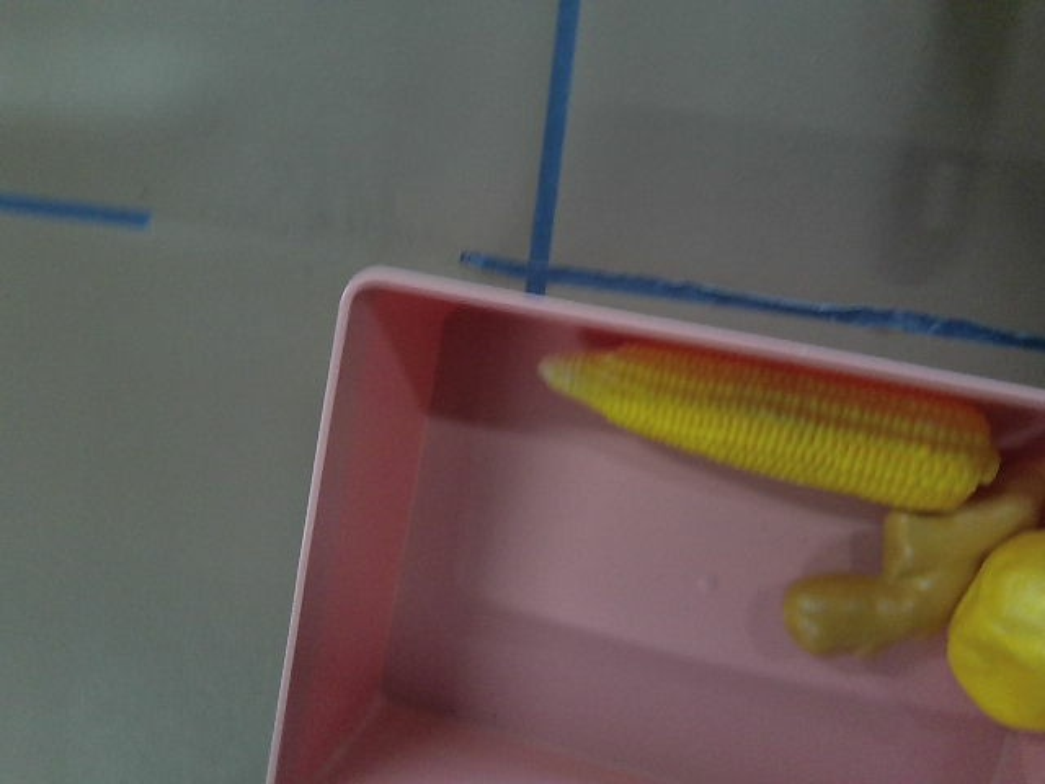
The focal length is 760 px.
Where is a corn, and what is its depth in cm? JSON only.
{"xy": [905, 448], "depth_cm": 29.9}
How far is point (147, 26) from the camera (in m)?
0.375
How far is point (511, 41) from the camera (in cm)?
34.6
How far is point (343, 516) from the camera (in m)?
0.312
